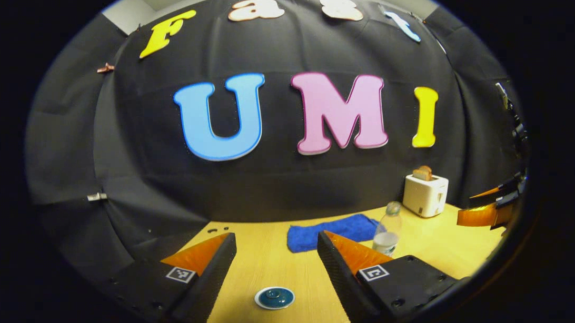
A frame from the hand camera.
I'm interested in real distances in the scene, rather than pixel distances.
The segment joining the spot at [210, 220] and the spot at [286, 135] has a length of 0.541 m.
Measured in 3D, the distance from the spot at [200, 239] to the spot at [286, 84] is 0.742 m.
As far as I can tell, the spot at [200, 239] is 0.550 m from the camera.
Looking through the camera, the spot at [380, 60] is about 0.475 m away.
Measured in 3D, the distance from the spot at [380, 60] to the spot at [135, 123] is 1.074 m.
